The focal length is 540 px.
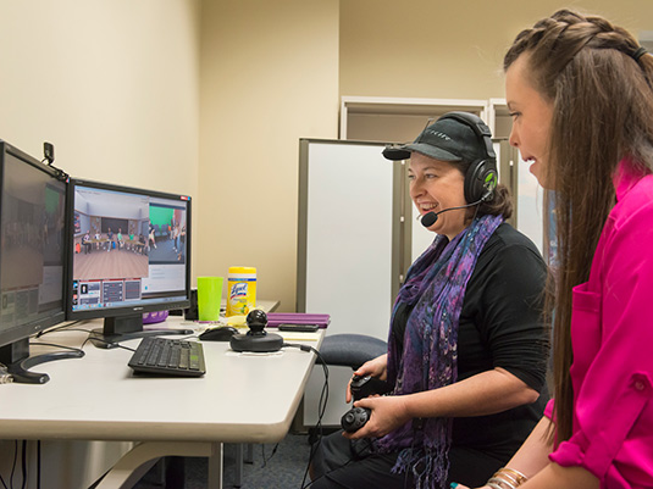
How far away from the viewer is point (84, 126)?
190 cm

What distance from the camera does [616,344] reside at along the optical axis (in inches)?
21.7

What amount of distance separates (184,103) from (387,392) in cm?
243

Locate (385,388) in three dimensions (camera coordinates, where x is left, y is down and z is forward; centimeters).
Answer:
(-15, 36, 135)

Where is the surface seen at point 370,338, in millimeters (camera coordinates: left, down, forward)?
(-216, 460, 2657)

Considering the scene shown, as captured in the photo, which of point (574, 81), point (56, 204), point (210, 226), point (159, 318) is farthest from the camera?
point (210, 226)

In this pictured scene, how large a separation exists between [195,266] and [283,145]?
0.98 meters

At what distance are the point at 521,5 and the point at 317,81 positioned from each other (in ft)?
5.65

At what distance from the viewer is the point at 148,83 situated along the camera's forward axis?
253 cm

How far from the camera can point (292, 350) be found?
56.0 inches

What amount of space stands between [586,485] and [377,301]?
2441 millimetres

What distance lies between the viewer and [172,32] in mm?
2923

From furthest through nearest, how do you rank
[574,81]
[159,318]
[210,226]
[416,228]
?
[210,226]
[416,228]
[159,318]
[574,81]

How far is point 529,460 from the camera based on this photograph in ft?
2.76

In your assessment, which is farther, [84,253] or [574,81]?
[84,253]

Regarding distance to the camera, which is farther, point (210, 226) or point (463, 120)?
point (210, 226)

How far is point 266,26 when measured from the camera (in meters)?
3.62

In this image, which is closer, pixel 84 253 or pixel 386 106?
pixel 84 253

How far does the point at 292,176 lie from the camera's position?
3592 mm

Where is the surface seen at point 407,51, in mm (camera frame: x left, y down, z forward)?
(-602, -1440, 4045)

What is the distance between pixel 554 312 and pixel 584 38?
357 millimetres

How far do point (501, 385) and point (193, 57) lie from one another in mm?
3005

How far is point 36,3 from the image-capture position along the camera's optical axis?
1569 mm
